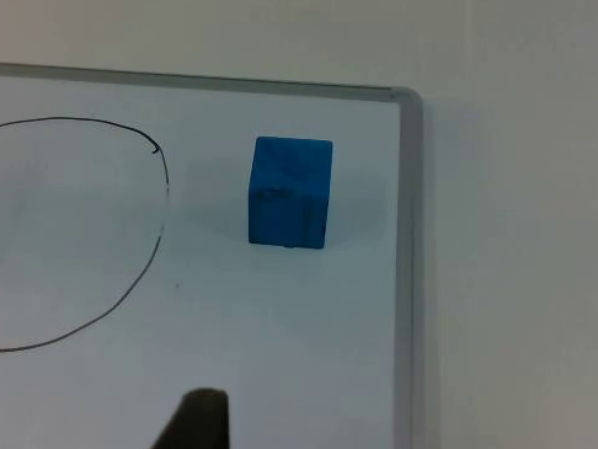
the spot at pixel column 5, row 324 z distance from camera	43.9 centimeters.
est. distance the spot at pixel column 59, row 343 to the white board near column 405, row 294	20.8 centimeters.
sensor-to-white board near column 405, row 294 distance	46.0 centimeters.
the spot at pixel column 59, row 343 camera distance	43.0 centimeters.
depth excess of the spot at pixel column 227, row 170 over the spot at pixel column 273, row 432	13.4 centimeters.
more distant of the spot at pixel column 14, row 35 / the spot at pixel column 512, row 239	The spot at pixel column 14, row 35.
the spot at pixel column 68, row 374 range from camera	41.7 centimeters.
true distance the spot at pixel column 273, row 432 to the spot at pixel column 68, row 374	12.1 centimeters.
